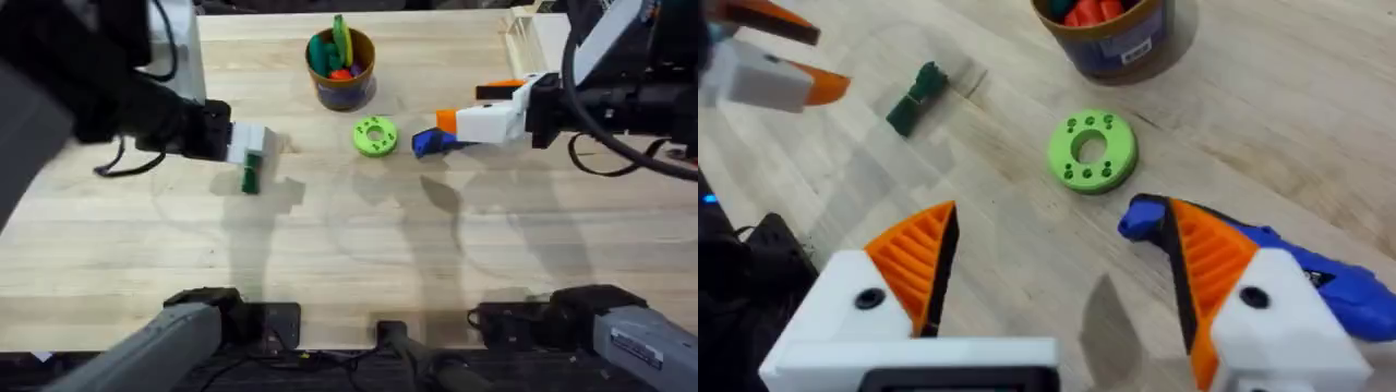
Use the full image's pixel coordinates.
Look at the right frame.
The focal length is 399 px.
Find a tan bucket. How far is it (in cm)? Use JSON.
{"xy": [1118, 38], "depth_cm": 35.8}
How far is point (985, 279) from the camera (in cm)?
41.4
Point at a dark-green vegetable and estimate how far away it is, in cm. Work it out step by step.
Pixel: (918, 96)
Edges: (896, 130), (939, 69)
Span in pixels = sqrt((939 - 896)^2 + (130 - 69)^2) = 75 px
Actual span ≈ 9.6 cm
Distance from the camera = focal length * actual span / span in pixels = 399 * 9.6 / 75 = 51.1 cm
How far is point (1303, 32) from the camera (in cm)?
37.5
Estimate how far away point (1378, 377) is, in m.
0.28
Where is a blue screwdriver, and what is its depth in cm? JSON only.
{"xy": [1360, 298], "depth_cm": 26.1}
